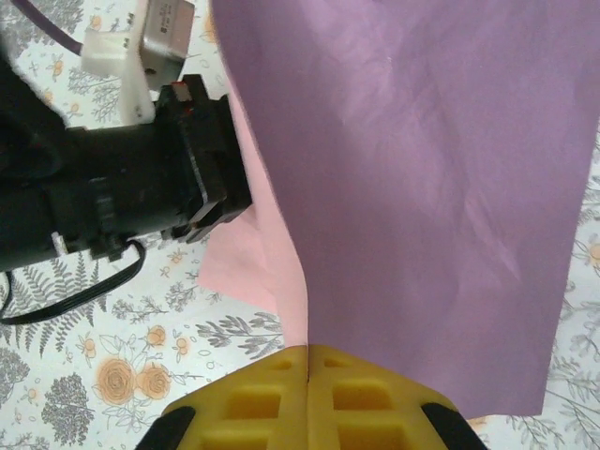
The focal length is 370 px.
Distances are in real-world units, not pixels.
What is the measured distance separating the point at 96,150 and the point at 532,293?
26.7cm

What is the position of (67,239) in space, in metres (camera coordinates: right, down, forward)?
(-0.100, 0.006, 0.154)

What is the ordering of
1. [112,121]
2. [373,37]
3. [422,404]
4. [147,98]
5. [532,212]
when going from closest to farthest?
[422,404] → [147,98] → [532,212] → [373,37] → [112,121]

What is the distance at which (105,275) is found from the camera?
1.110 feet

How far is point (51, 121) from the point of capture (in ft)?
0.445

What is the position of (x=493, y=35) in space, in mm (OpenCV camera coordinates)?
(136, -135, 257)

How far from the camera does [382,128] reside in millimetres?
268

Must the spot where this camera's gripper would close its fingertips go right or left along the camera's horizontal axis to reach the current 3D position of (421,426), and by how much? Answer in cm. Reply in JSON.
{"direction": "right", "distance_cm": 1.7}

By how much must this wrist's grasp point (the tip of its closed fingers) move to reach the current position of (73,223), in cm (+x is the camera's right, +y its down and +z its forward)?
(-9.7, -3.6, 5.9)

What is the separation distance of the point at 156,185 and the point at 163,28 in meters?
0.089

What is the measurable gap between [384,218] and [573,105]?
14.6cm

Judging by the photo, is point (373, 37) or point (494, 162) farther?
point (373, 37)

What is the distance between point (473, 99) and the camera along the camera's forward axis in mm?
257

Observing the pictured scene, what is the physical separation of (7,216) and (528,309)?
0.940 ft

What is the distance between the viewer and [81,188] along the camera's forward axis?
0.499 feet

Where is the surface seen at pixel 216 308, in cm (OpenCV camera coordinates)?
(-7.2, 7.0, 30.4)

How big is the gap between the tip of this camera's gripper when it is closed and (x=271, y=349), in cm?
20.4

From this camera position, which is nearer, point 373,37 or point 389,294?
point 389,294

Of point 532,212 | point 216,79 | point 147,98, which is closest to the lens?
point 147,98

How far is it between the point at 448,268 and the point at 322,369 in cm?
19.7

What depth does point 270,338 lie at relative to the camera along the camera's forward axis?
0.288 m

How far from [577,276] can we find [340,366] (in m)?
0.233

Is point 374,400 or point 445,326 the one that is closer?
point 374,400

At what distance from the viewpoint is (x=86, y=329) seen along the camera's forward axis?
0.337 m

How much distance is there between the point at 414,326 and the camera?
0.815ft

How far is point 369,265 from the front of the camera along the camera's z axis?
10.05 inches

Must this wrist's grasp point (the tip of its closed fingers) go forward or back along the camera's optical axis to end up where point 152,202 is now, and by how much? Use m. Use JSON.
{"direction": "forward", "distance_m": 0.077}
